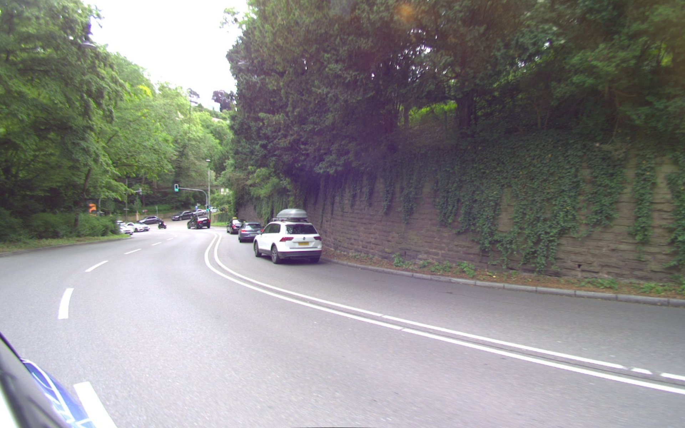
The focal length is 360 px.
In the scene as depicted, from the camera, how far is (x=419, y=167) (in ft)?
37.7

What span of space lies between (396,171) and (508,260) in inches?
187

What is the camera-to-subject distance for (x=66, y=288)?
786cm

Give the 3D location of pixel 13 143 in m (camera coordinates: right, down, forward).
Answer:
(-16.10, -3.35, 17.68)

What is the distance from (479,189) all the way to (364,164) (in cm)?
500

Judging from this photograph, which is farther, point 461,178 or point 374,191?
point 374,191

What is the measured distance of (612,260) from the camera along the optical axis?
7682mm

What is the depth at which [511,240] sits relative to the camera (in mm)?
9029

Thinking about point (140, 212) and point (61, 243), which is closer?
point (61, 243)

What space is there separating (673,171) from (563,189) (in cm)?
193

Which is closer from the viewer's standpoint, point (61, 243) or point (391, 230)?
point (391, 230)

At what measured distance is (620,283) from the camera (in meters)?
7.40

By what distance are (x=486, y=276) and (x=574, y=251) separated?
2.03 metres

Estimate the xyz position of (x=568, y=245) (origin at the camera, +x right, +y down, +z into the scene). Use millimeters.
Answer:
(5366, 744, 8256)

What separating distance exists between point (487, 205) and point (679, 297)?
419cm

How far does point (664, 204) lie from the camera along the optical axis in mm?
7266

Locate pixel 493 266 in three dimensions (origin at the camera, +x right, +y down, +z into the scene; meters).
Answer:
(4.17, 1.39, 9.46)

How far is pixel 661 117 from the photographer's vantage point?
23.2 feet

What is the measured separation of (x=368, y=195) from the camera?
44.3ft

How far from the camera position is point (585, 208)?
813 cm

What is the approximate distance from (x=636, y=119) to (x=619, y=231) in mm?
2285

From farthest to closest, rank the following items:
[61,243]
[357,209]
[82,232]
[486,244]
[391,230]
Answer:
1. [82,232]
2. [61,243]
3. [357,209]
4. [391,230]
5. [486,244]

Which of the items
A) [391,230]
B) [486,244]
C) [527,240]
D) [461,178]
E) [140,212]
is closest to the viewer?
[527,240]
